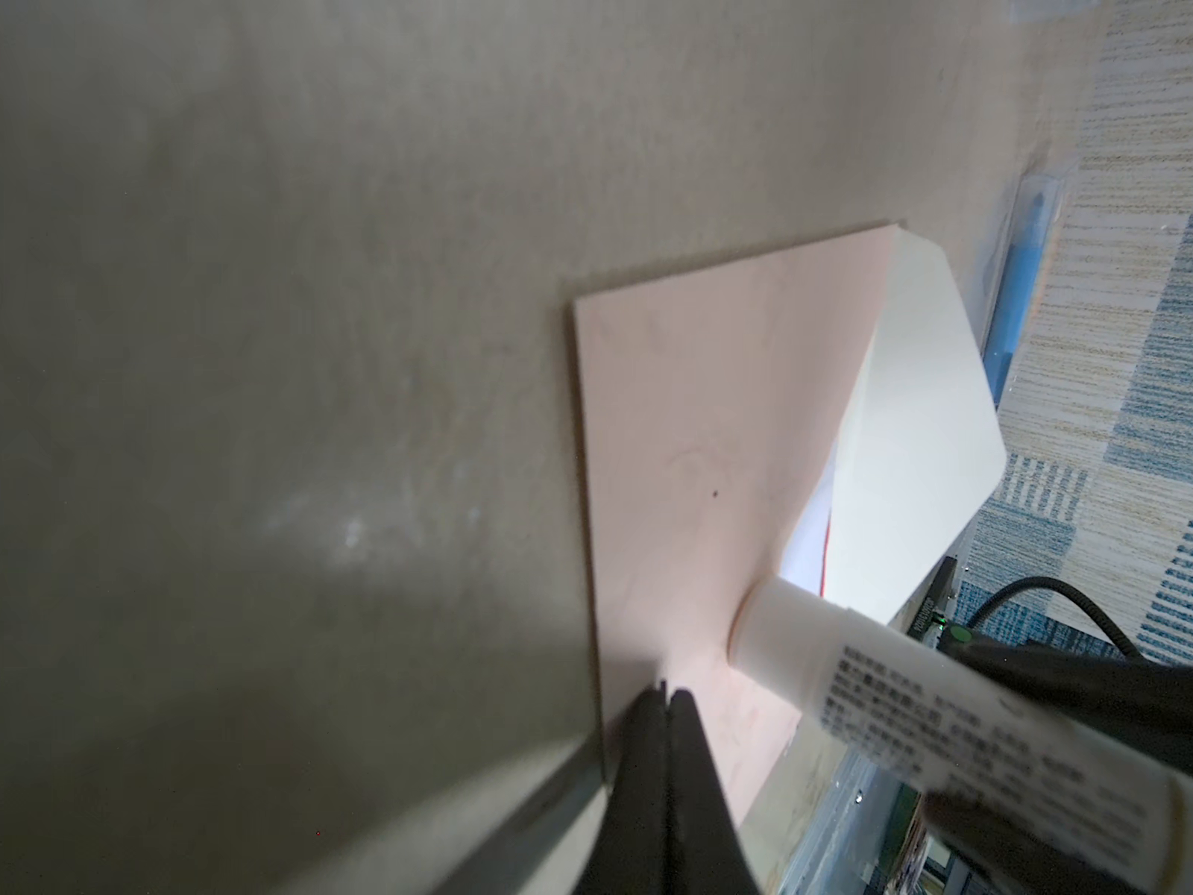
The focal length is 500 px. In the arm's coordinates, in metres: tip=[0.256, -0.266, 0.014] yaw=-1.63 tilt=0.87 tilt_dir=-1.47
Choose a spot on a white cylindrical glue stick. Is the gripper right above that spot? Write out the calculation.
White cylindrical glue stick: at (961, 738)
Spot straight below the gripper: (653, 714)
Offset right in the picture ≈ 0.028 m
Offset up in the picture ≈ 0.004 m
Picture right, in the arm's axes = (cos(yaw), sin(yaw)) = (cos(-1.63), sin(-1.63)) = (-0.059, -0.998)
Picture up, in the arm's axes = (-sin(yaw), cos(yaw)) = (0.998, -0.059)
Move = offset right × picture right + offset up × picture up = 0.028 × (-0.059, -0.998) + 0.004 × (0.998, -0.059) = (0.002, -0.028) m
Goal = tip + move = (0.256, -0.266) + (0.002, -0.028) = (0.258, -0.294) m
Distance to move = √(0.002² + (-0.028)²) = 0.028 m
Lined up (within 0.02 m)? 0.028 ≥ 0.02, so no
